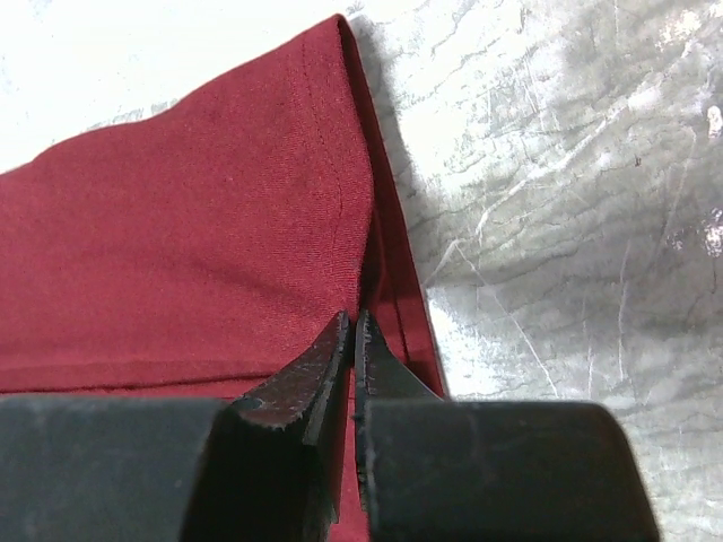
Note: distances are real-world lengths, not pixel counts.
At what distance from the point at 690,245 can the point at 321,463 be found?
0.421 feet

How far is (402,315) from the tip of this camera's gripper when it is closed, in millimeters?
28

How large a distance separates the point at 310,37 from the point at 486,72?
6.2 cm

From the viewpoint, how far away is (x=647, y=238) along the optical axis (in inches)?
5.53

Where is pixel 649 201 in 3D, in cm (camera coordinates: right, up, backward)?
(8.7, 2.1, -13.7)

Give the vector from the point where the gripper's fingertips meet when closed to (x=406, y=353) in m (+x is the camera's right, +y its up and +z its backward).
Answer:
(0.019, -0.015, -0.025)

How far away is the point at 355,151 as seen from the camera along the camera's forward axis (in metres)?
0.157

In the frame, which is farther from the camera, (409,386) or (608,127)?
(608,127)

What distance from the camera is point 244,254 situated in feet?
0.612

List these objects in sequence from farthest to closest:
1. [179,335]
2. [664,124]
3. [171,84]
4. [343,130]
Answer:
[179,335]
[171,84]
[343,130]
[664,124]

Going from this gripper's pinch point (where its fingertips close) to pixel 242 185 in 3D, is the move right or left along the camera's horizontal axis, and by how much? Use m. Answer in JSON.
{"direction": "left", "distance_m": 0.046}

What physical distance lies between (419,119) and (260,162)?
0.208 ft

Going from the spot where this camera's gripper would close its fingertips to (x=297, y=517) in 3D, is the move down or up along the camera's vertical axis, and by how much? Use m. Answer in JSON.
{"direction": "down", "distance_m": 0.021}

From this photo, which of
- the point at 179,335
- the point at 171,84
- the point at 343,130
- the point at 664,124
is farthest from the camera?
the point at 179,335

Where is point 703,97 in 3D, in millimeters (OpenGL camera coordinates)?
(95, 49, -126)

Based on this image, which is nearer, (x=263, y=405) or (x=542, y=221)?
(x=263, y=405)

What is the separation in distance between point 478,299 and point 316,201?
7.1cm

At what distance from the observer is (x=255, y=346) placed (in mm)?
197

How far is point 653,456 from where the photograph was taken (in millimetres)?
31

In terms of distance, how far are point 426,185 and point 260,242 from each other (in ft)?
0.234

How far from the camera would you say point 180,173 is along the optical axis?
188 millimetres

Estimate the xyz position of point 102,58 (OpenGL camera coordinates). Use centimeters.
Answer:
(-12.1, 9.5, -19.8)

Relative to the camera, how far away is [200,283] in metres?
0.199

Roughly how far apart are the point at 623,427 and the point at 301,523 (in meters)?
0.060

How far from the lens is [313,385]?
87mm

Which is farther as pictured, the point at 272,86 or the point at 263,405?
the point at 272,86

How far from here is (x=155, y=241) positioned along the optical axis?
20.2 cm
